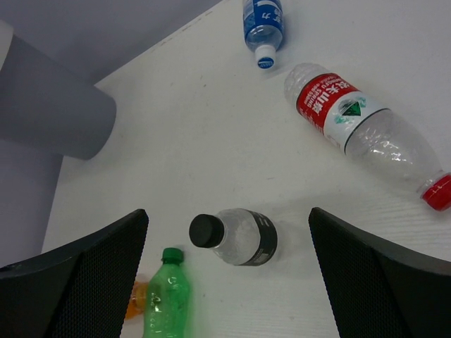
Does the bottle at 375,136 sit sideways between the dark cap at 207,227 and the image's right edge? Yes
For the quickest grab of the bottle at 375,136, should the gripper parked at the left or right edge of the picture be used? Right
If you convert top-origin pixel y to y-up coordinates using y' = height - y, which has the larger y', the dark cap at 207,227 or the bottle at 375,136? The bottle
